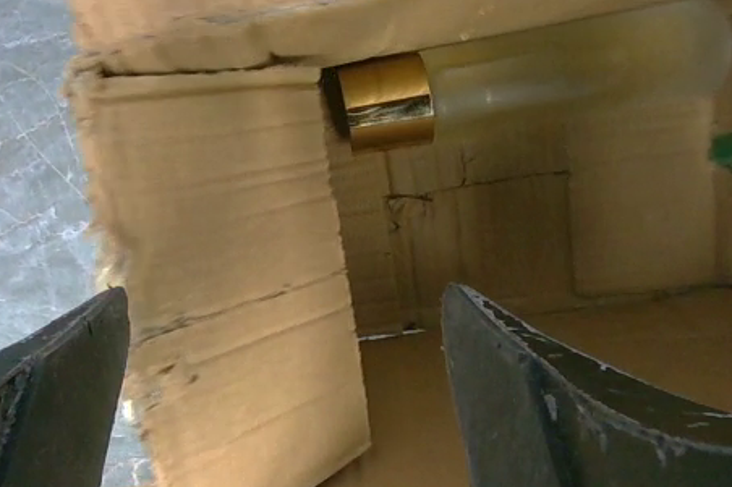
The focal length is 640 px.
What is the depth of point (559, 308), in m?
0.33
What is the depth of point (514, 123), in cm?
30.6
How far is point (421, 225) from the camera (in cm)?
32.2
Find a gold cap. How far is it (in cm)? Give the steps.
Location: (386, 93)
Edges: (346, 112), (430, 95)
Size in the image = √((430 − 346)² + (112 − 95)²) = 86 px
Real size ≈ 3.6 cm
Distance = focal length × real size / size in the image = 640 × 3.6 / 86 = 26.8 cm
